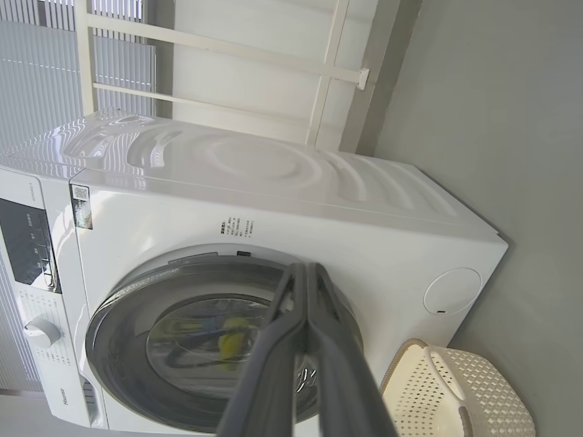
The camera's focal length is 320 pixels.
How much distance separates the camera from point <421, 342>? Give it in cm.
54.5 cm

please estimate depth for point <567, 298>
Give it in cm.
42.1 cm

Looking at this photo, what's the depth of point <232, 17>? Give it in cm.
100.9 cm

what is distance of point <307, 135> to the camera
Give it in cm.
112.4 cm

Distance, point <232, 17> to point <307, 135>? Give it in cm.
43.8 cm

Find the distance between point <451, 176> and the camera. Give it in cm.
71.1 cm

